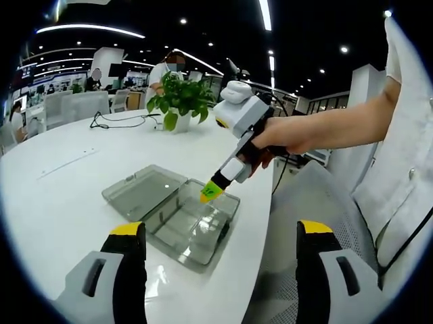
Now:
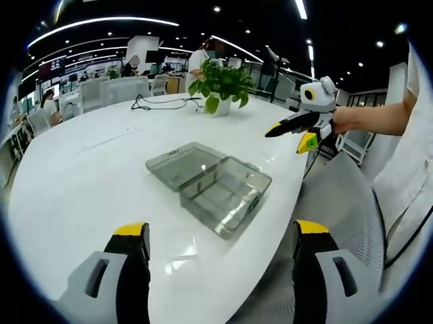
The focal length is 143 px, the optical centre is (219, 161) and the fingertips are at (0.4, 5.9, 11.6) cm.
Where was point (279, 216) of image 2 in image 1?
[252, 240]
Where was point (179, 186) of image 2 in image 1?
[140, 219]
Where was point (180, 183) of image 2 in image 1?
[141, 215]
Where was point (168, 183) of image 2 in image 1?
[127, 215]
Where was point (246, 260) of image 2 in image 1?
[227, 291]
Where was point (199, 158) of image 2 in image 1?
[159, 183]
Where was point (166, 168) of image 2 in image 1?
[123, 197]
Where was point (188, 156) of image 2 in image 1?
[147, 181]
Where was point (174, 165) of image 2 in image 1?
[132, 193]
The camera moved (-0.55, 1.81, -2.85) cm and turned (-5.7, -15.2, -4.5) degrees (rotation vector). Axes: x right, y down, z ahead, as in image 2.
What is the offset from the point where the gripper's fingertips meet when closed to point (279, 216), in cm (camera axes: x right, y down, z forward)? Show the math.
In image 1: (252, 240)
Lens distortion: too large to triangulate
Depth by eye ≈ 26.6 cm
Right of the camera ≈ 12.5 cm
Down from the camera ≈ 11.6 cm
Offset = (right, down, depth) - fingertips = (12.5, 11.6, 26.6) - (0.4, 5.9, 11.6) = (12.1, 5.7, 15.0) cm
Would closing now pinch that exact spot? no
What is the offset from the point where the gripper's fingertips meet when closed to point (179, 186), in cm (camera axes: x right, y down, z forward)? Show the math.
In image 1: (140, 219)
Lens distortion: too large to triangulate
Depth by eye ≈ 23.8 cm
Right of the camera ≈ -6.9 cm
Down from the camera ≈ 4.4 cm
Offset = (right, down, depth) - fingertips = (-6.9, 4.4, 23.8) - (0.4, 5.9, 11.6) = (-7.3, -1.5, 12.2) cm
Would closing now pinch that exact spot? no
